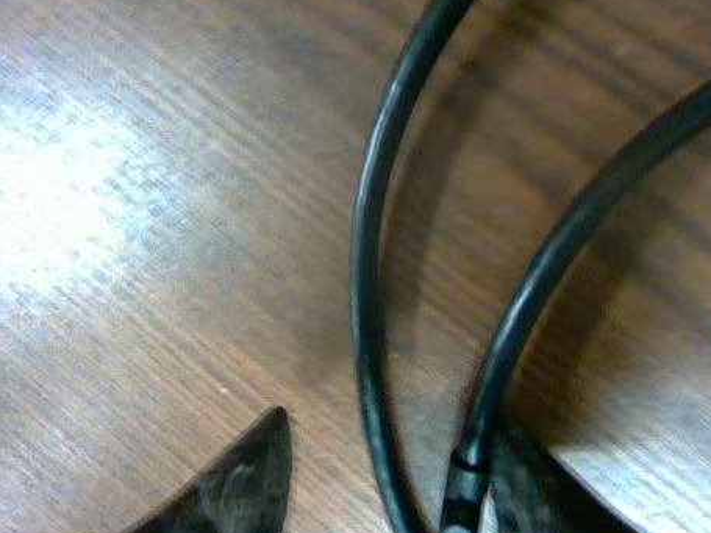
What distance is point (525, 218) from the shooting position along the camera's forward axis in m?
0.088

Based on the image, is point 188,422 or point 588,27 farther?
point 188,422

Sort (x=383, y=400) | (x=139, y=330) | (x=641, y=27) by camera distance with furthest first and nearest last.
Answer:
(x=139, y=330)
(x=383, y=400)
(x=641, y=27)

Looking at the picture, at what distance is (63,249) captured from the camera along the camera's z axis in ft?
0.410

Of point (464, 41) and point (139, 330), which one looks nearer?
point (464, 41)

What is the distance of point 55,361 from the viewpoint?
0.441 ft

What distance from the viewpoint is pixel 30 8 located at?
0.371 ft

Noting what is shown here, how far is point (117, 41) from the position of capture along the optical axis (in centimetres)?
10.8

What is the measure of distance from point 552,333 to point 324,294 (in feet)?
0.148

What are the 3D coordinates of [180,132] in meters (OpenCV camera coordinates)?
(-0.036, -0.028, 0.107)

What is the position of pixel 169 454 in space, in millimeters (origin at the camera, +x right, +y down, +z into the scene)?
(-45, 46, 128)

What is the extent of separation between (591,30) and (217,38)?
69mm

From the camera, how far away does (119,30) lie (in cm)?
10.7

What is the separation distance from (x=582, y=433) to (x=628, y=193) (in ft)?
0.149

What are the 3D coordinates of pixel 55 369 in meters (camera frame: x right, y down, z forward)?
(-0.076, 0.026, 0.135)

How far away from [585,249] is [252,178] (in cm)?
6.5

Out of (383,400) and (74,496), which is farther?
(74,496)

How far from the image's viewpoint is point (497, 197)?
3.49 inches

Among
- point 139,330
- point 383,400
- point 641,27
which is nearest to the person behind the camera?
point 641,27

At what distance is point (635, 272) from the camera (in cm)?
8.4

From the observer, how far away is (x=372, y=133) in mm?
92

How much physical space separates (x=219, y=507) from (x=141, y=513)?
90 mm

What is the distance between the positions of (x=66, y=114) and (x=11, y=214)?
0.101 feet
